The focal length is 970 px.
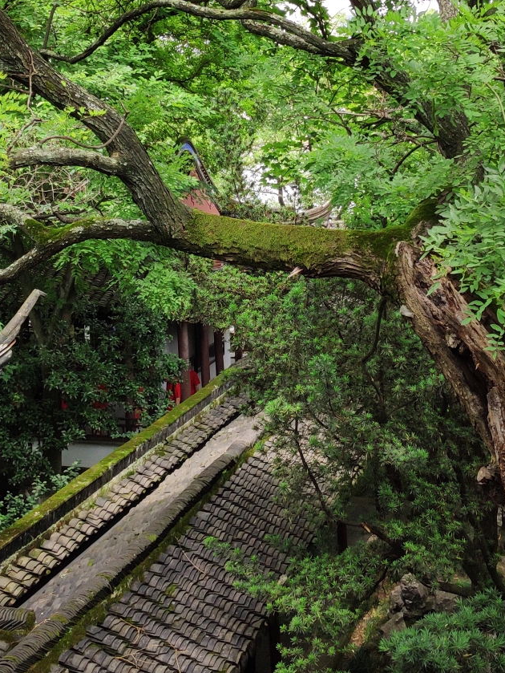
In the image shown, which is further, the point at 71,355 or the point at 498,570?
the point at 71,355

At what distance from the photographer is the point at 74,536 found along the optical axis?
374 inches

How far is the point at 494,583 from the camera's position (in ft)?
27.8

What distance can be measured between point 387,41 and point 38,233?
271 centimetres

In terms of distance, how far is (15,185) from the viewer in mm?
6506

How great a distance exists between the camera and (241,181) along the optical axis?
468 inches

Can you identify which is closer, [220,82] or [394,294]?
[394,294]

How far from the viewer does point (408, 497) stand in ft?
27.6

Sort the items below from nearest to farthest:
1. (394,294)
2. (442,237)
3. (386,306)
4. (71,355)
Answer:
(442,237) < (394,294) < (386,306) < (71,355)

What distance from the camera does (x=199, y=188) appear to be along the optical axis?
1132 cm

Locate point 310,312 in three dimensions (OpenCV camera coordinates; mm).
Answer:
(507, -226, 8486)

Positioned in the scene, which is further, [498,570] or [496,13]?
[498,570]

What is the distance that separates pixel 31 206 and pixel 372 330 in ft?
9.65

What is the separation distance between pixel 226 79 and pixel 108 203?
9.31 ft

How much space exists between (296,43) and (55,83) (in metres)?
1.70

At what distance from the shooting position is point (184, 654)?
8.18m

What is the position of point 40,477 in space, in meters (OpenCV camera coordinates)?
(-2.72, 1.76, 12.85)

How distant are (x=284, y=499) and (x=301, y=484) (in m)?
0.79

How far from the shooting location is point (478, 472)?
20.1ft

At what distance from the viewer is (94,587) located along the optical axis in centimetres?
845

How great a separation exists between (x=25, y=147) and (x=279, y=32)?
2097 mm

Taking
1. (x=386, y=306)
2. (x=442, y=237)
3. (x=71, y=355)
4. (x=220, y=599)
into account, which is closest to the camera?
(x=442, y=237)

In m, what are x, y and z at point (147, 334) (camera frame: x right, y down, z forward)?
(-1.51, -0.07, 14.10)
